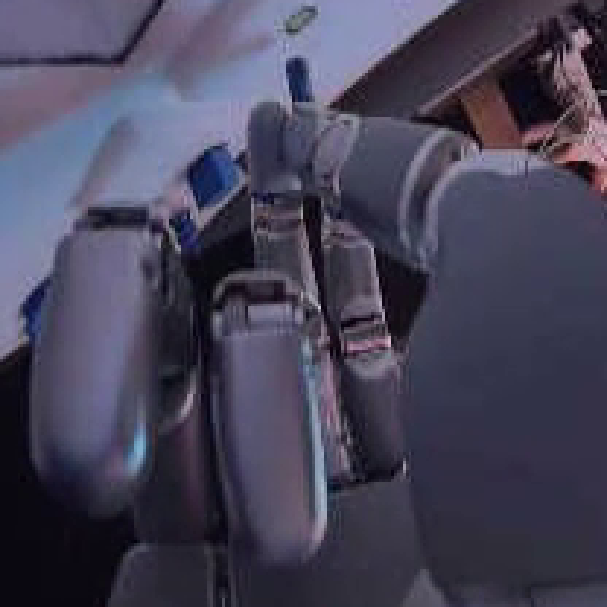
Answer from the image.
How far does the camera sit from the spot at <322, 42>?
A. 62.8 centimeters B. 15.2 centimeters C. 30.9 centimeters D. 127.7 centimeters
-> B
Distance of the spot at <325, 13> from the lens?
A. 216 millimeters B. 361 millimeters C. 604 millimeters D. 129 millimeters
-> D
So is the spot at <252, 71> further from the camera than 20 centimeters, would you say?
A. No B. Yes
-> A
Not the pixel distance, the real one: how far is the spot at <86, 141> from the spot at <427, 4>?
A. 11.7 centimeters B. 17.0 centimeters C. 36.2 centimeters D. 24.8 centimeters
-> B
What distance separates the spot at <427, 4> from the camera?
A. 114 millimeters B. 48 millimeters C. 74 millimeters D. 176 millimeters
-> D
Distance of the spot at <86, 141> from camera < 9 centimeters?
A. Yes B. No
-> B
